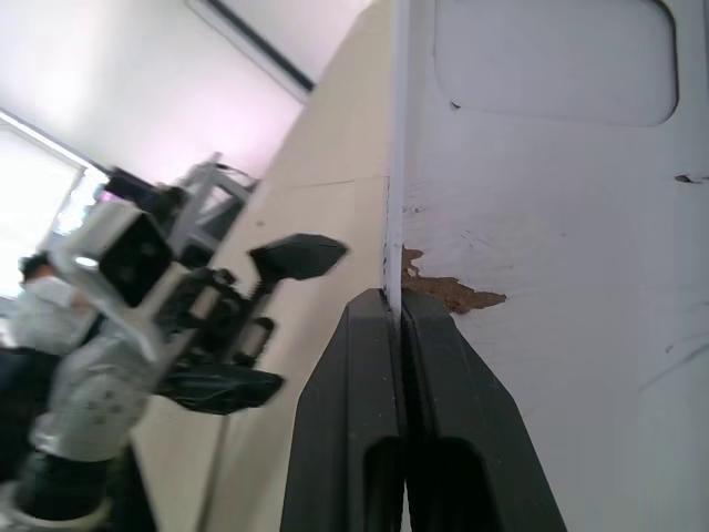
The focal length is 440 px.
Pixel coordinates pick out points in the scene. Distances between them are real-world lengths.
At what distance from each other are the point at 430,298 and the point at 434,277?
35mm

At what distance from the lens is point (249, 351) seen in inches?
10.06

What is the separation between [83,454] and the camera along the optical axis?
267 millimetres

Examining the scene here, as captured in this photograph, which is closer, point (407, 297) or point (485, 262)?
point (407, 297)

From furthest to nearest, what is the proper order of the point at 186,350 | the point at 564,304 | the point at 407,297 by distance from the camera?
the point at 186,350, the point at 564,304, the point at 407,297

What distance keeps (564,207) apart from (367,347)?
8.6 cm

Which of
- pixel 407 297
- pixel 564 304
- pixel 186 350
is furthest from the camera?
pixel 186 350

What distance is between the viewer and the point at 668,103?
143mm

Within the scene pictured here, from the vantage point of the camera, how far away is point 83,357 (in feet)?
0.89

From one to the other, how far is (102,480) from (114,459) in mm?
13

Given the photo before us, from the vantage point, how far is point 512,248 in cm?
12.2

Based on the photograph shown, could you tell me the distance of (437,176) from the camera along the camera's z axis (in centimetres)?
12.6

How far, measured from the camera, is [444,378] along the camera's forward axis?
6.6 cm

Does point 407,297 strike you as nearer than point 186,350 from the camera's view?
Yes

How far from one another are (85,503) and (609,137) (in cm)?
33.9

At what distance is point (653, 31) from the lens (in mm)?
149

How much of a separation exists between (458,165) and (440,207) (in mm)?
15

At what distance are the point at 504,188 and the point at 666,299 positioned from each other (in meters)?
0.06

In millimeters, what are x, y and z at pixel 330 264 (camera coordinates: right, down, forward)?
(-11, -1, 263)

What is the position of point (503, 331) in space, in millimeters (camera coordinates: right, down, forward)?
(41, 17, 115)

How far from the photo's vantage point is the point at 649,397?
0.12 meters

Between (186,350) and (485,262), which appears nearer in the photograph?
(485,262)

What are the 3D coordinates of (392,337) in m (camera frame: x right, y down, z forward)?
(0.008, 0.012, 0.076)
